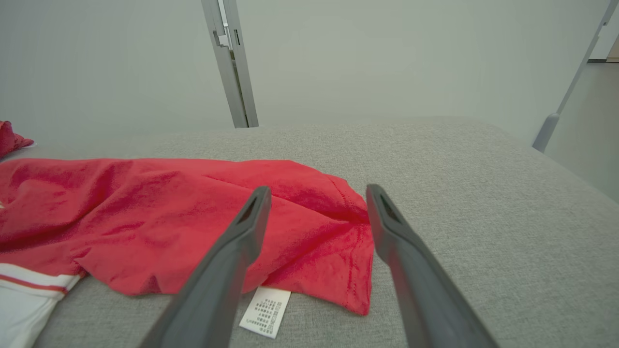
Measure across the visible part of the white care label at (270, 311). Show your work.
Actual size ≈ 2.6 cm
Endpoints: (249, 304), (283, 315)
Apparent size = √((283 − 249)² + (315 − 304)²) = 36 px
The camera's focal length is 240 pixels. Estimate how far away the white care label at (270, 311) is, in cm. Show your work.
Distance = focal length × actual size / apparent size = 240 × 2.6 / 36 = 17.3 cm
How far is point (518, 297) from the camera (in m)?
0.166
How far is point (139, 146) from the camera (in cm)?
37.9
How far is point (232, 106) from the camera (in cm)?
70.5
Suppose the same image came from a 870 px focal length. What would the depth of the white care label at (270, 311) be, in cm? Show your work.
Distance = focal length × actual size / apparent size = 870 × 2.6 / 36 = 62.8 cm
